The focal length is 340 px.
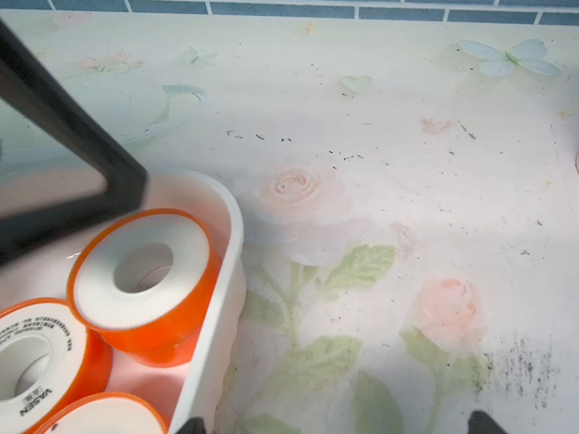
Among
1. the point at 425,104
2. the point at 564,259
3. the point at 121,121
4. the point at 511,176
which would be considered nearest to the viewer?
the point at 564,259

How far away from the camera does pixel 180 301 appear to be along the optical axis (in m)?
0.172

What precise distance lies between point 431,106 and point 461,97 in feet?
0.122

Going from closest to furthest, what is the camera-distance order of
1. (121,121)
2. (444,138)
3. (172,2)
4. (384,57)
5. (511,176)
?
(511,176) < (444,138) < (121,121) < (384,57) < (172,2)

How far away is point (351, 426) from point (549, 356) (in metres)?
0.124

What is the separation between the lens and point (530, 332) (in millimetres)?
191

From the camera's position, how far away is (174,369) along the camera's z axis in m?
0.202

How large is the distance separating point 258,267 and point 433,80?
0.284m

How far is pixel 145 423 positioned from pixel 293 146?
9.04 inches

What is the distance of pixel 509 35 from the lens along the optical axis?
1.371 feet

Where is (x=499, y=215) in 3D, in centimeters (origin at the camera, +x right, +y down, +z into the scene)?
(16.5, -0.1, 24.8)

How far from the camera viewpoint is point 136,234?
20.3 centimetres

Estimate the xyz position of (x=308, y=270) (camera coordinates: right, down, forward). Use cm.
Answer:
(1.5, 3.6, 23.6)

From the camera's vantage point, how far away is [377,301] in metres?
0.216

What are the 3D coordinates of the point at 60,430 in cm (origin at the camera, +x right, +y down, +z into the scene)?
(-10.5, 9.2, 16.5)

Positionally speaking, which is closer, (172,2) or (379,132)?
(379,132)

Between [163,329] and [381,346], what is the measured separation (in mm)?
122

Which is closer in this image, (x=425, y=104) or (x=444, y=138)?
(x=444, y=138)

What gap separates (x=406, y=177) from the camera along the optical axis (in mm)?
282

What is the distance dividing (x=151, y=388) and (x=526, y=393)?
0.211m

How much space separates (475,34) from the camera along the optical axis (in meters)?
0.426

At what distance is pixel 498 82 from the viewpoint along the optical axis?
35.8cm

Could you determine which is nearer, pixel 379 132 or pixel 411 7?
pixel 379 132
